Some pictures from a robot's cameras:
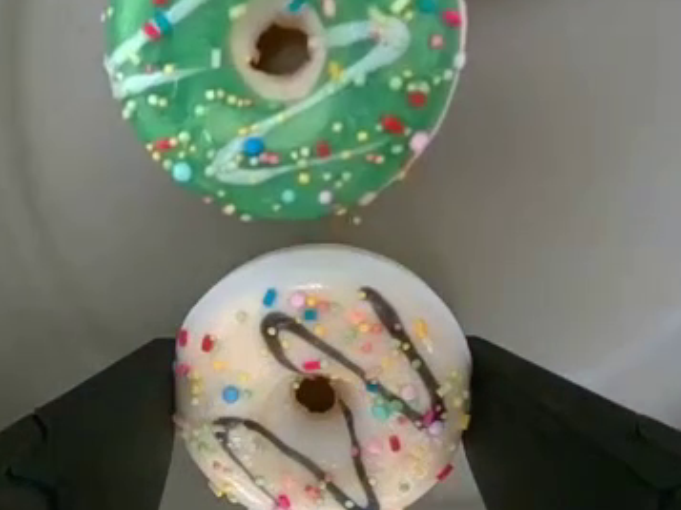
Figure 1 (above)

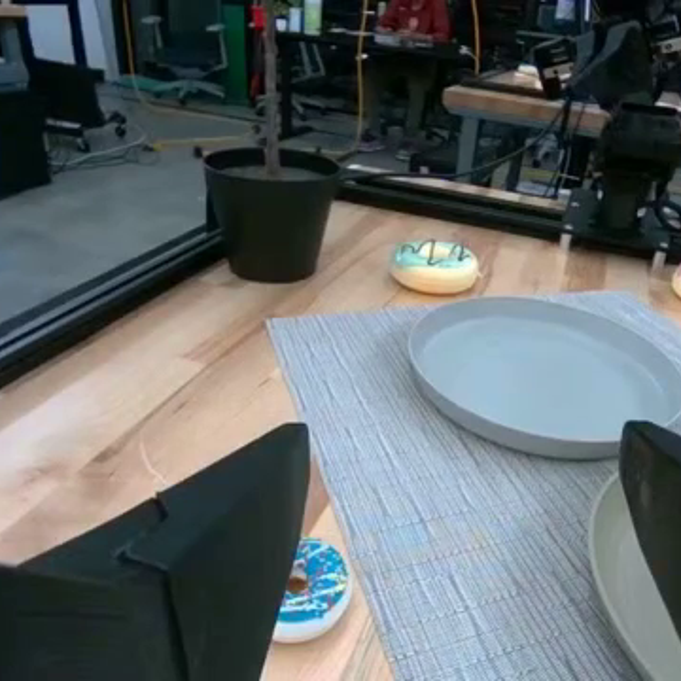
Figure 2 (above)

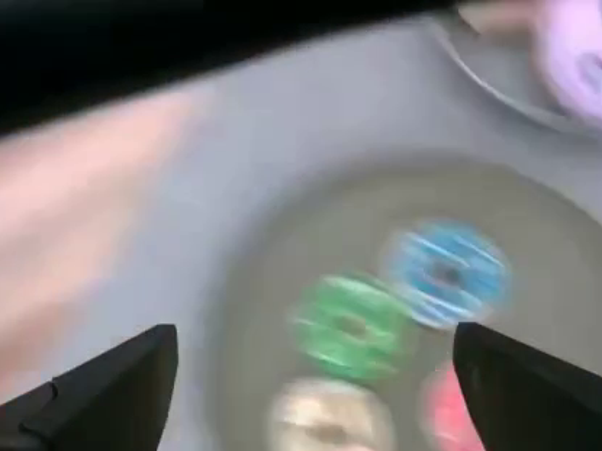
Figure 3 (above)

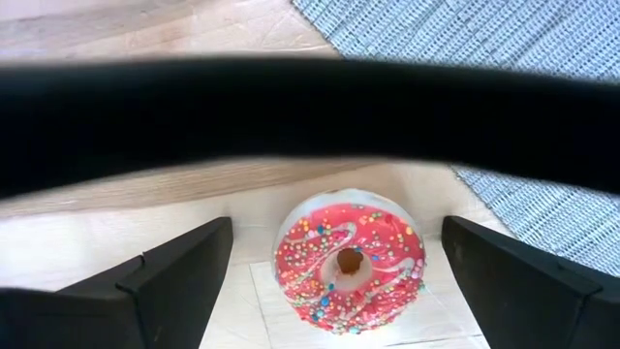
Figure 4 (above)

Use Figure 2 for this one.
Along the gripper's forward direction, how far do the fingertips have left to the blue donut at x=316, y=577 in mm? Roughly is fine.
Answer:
115mm
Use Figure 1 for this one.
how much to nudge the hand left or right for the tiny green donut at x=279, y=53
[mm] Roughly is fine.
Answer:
Left: 8mm
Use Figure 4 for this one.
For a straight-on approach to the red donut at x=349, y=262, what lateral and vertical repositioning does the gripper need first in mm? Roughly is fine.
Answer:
Right: 3mm, down: 9mm
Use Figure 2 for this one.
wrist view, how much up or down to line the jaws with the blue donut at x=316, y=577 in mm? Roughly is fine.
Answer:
Down: 127mm
